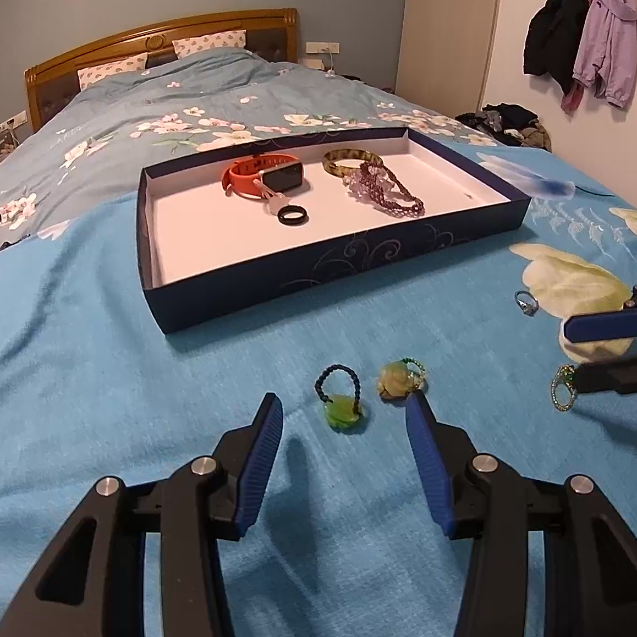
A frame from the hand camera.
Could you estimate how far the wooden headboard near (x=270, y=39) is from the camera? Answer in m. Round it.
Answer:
Around 1.57 metres
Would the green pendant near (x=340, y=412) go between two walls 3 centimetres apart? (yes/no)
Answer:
Yes
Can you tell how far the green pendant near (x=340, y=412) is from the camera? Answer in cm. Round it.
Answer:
Around 14 centimetres
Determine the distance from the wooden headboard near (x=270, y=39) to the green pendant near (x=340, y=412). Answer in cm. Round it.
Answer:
Around 231 centimetres
